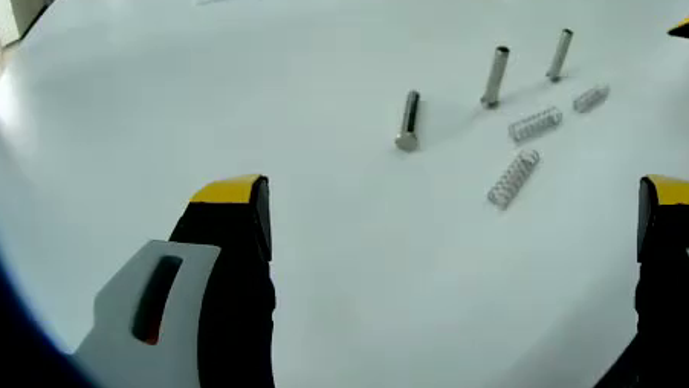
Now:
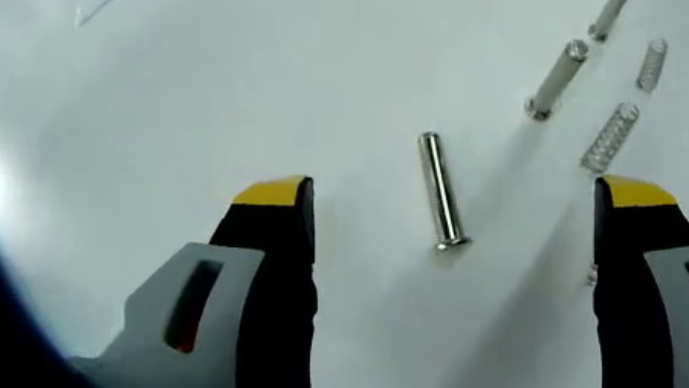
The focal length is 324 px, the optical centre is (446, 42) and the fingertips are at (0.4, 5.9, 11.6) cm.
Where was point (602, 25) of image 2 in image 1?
[554, 69]
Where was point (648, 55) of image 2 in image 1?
[587, 92]
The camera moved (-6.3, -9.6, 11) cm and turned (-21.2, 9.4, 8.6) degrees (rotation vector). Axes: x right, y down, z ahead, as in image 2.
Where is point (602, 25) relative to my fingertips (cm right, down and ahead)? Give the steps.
Match in image 1: (554, 69)
Lens distortion: too large to triangulate
Depth by eye ~ 22.0 cm
Right of the camera ~ 11.6 cm
Down from the camera ~ -1.3 cm
From the fingertips = (right, down, depth) - fingertips = (11.6, -1.3, 22.0) - (0.4, 5.9, 11.6) = (11.2, -7.2, 10.4) cm
Between the fingers? no
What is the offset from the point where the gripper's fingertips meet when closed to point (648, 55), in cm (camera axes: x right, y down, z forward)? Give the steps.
Match in image 1: (587, 92)
Lens distortion: too large to triangulate
Depth by eye ~ 21.5 cm
Right of the camera ~ 15.6 cm
Down from the camera ~ 1.0 cm
From the fingertips = (right, down, depth) - fingertips = (15.6, 1.0, 21.5) - (0.4, 5.9, 11.6) = (15.2, -4.9, 9.9) cm
Between the fingers? no
